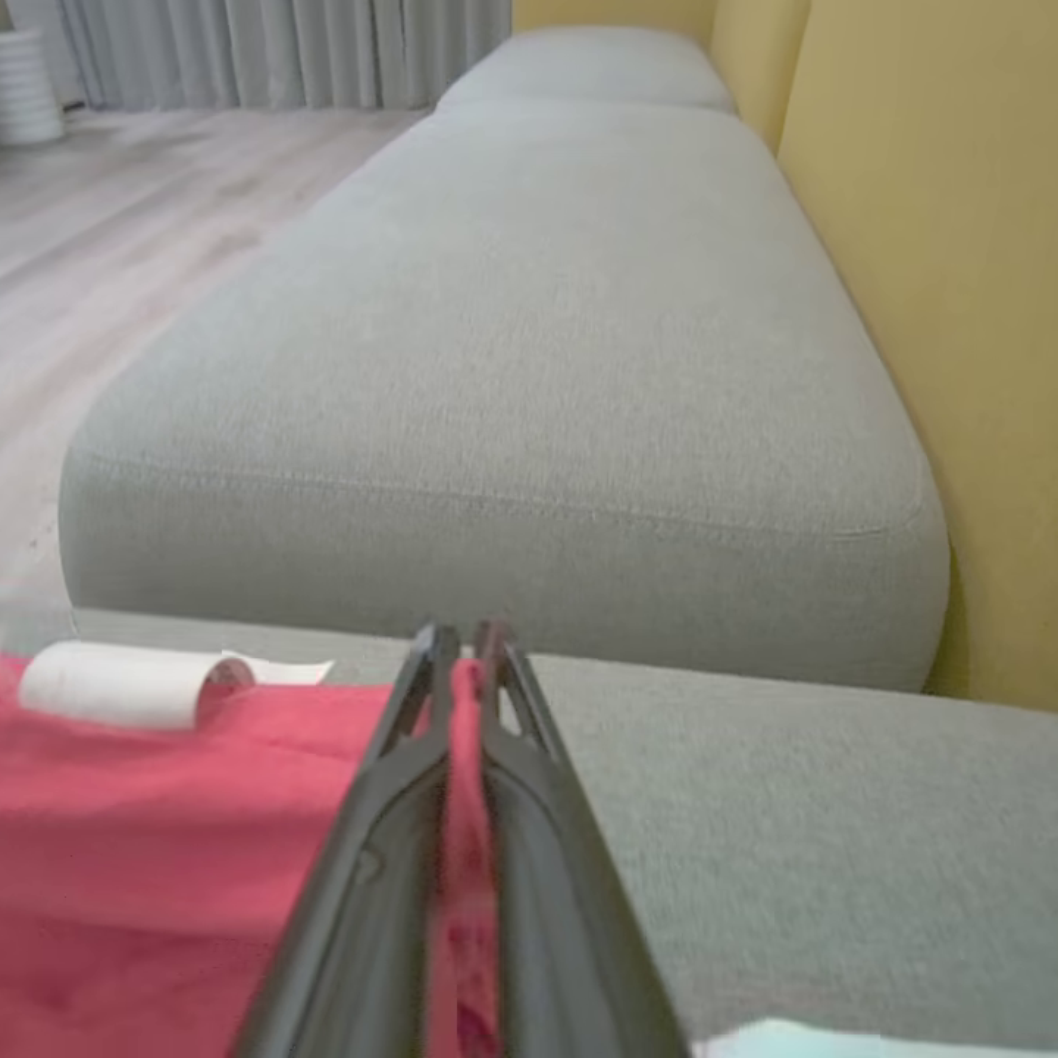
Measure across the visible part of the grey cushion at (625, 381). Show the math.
Physical size ≈ 49.4 cm
Edges: (166, 334), (902, 410)
Apparent size = √((902 - 166)² + (410 - 334)²) = 740 px
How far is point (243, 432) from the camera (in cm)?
43.2
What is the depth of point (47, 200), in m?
2.067
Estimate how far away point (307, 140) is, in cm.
255.1
